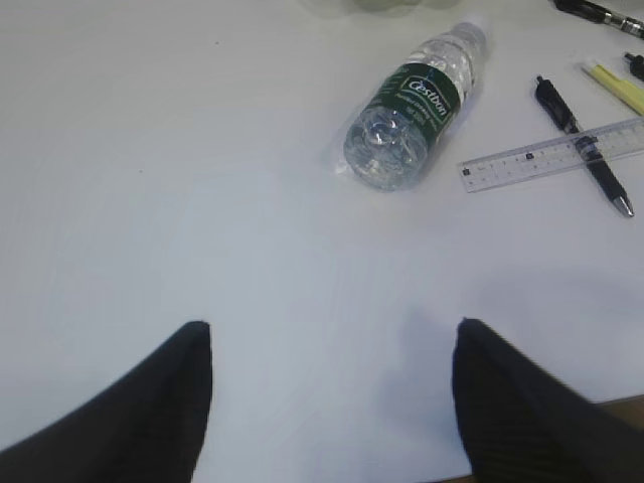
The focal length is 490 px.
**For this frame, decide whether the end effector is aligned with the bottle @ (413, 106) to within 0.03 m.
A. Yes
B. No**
B.

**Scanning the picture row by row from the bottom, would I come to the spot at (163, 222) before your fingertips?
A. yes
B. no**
B.

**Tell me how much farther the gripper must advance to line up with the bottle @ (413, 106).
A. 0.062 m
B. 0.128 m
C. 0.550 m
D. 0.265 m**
D.

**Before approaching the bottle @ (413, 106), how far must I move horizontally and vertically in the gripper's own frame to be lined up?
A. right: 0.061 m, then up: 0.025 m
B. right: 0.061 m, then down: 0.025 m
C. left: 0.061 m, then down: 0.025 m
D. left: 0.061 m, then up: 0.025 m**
A.

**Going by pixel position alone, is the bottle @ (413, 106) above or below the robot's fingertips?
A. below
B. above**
B.

